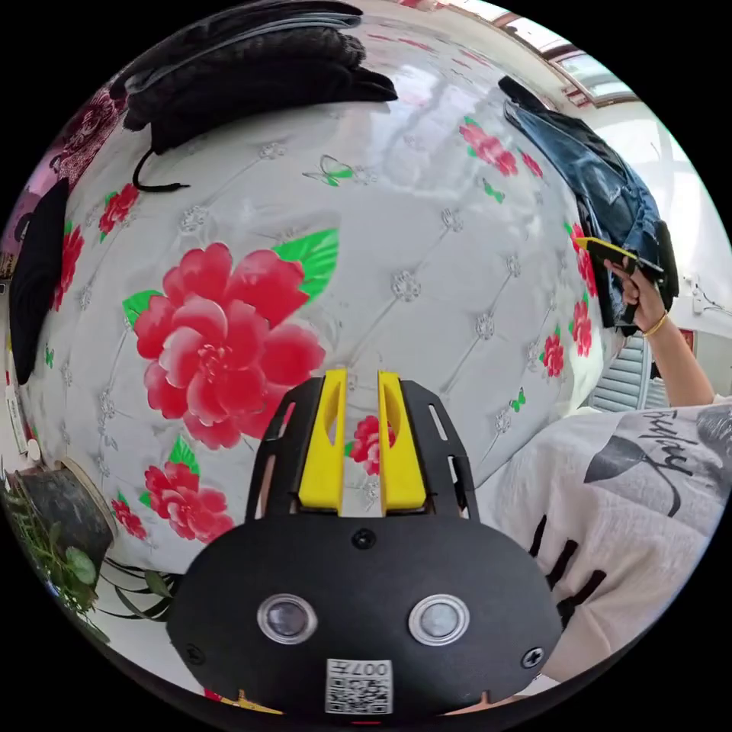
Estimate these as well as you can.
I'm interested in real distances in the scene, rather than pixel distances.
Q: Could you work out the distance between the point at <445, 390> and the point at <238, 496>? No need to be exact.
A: 11 inches
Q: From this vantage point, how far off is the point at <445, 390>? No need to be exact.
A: 10 inches
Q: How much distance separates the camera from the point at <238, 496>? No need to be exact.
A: 8 inches
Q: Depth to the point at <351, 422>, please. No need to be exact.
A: 9 inches
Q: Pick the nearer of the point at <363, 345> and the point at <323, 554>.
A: The point at <323, 554>
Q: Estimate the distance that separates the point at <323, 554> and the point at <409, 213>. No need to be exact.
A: 12 inches
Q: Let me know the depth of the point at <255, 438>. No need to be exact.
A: 8 inches
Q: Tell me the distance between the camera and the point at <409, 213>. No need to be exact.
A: 9 inches
